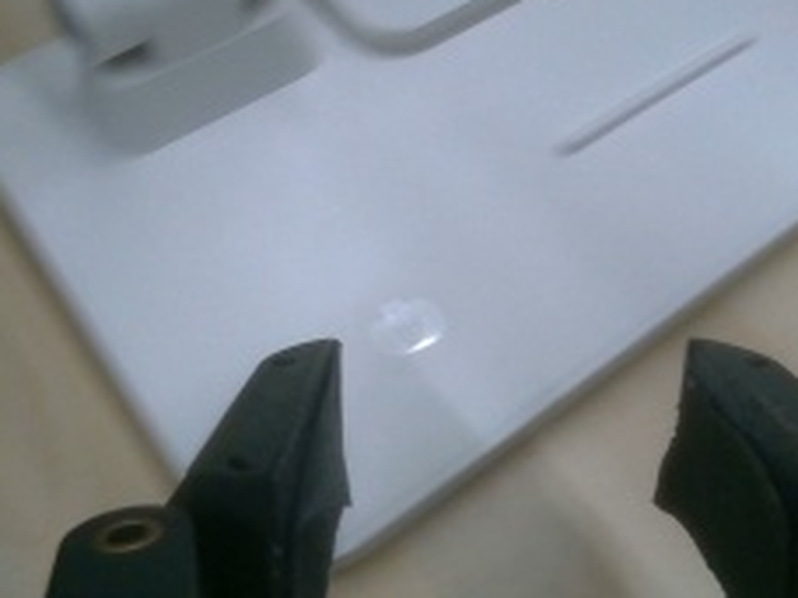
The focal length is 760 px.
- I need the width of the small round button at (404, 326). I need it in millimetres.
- 13 millimetres
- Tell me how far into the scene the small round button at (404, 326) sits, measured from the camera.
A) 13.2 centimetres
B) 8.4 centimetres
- A
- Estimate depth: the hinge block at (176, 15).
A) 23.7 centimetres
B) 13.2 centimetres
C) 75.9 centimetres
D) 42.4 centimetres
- B
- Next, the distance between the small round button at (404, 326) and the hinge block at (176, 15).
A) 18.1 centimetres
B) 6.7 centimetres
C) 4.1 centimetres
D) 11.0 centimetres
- B
